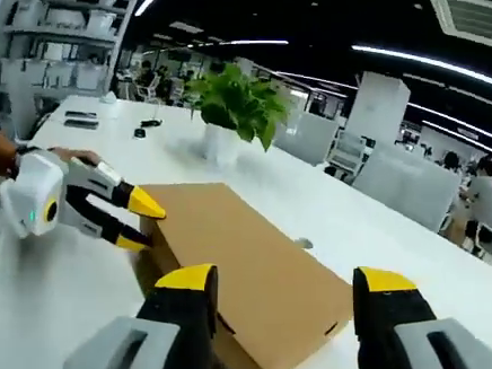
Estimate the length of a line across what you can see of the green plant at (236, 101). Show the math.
Actual size ≈ 18.1 cm
Edge pixels: (224, 128), (249, 76)
Size in pixels = sqrt((249 - 224)^2 + (128 - 76)^2) = 58 px
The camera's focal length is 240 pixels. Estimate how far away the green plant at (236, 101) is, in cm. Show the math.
Depth = focal length * actual size / size in pixels = 240 * 18.1 / 58 = 74.9 cm
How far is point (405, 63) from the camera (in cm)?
396.5
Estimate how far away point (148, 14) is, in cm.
364.2
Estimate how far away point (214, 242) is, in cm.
24.4
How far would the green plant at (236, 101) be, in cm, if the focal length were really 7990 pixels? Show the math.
Depth = focal length * actual size / size in pixels = 7990 * 18.1 / 58 = 2493.4 cm
